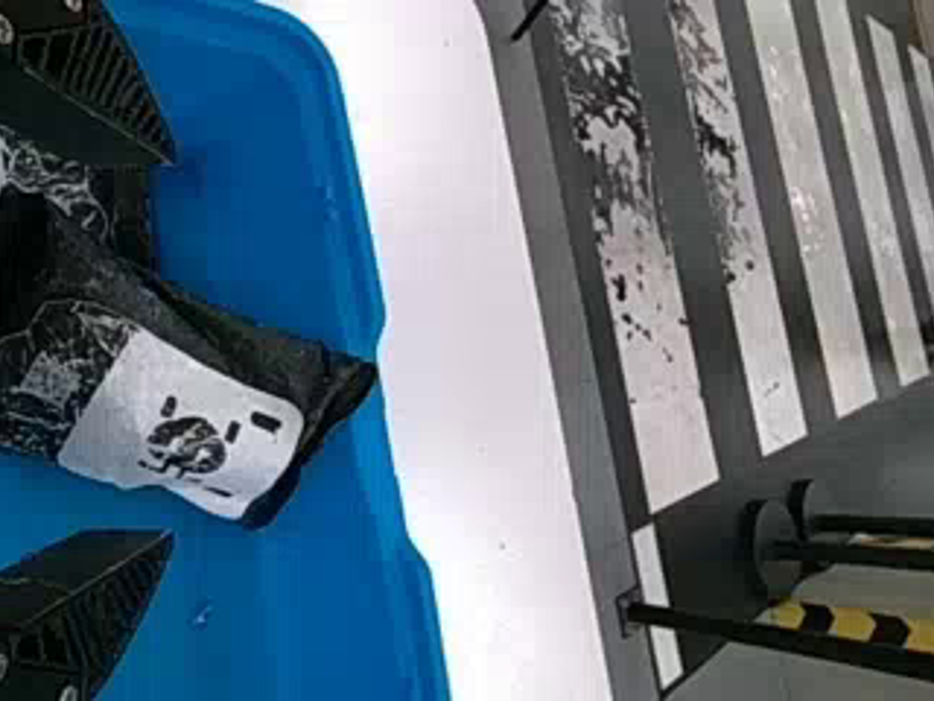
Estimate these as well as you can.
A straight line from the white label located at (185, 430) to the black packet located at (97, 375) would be 31 mm long.
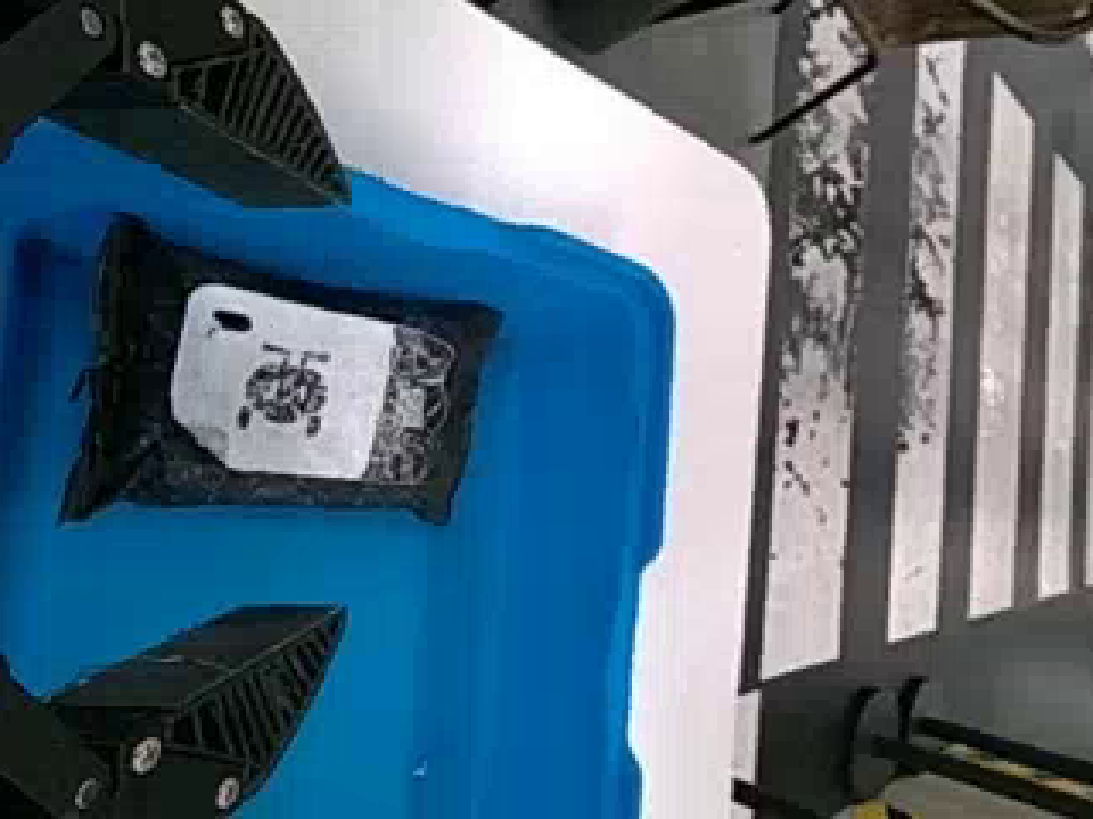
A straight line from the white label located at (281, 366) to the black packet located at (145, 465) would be 48 mm long.
